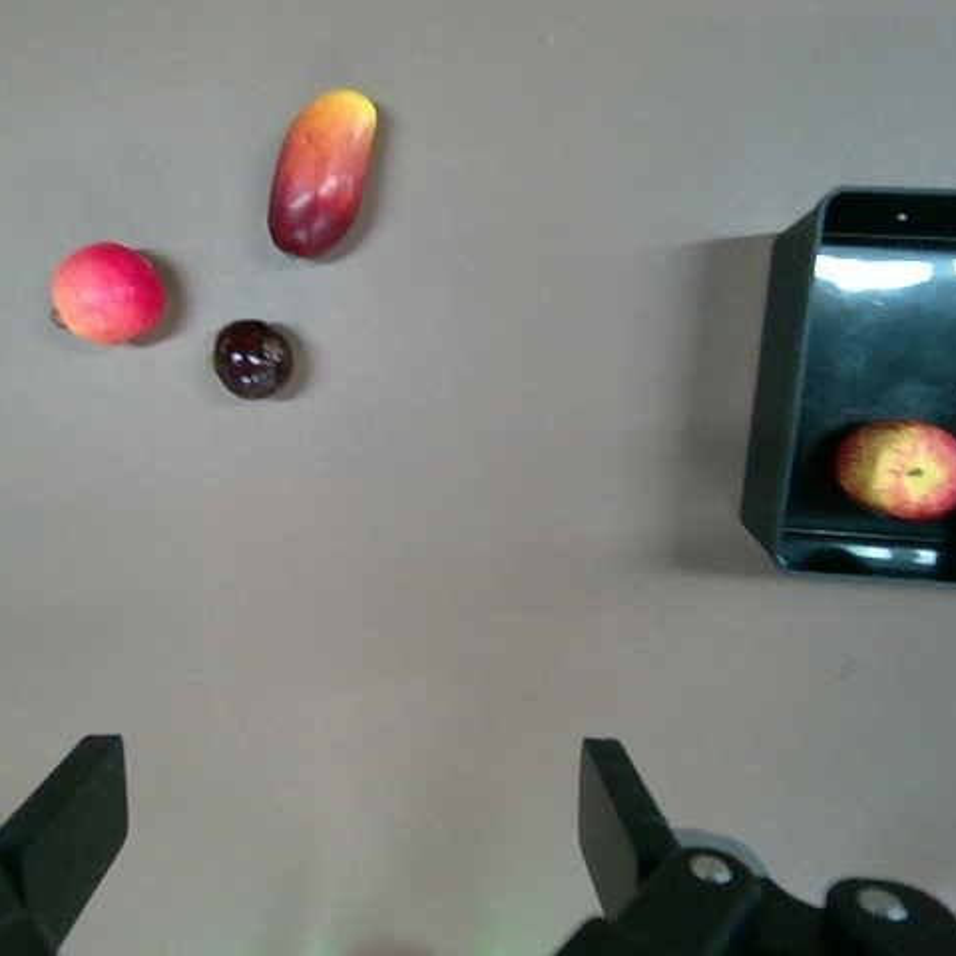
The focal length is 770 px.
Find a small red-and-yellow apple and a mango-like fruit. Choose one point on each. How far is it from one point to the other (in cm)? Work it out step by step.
Small red-and-yellow apple: pixel (901, 467), depth ~ 51.0 cm
Mango-like fruit: pixel (321, 170), depth ~ 53.6 cm
Gap across the image ~ 44.0 cm
Depth gap = 53.6 - 51.0 = 2.6 cm
Straight-line distance = sqrt(gap across the image**2 + depth gap**2) = sqrt(44.0**2 + 2.6**2) = 44.1 cm
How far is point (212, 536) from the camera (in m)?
0.65
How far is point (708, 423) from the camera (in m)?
0.59
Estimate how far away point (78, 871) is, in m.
0.13
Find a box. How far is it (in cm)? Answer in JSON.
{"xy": [887, 327], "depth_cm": 55.9}
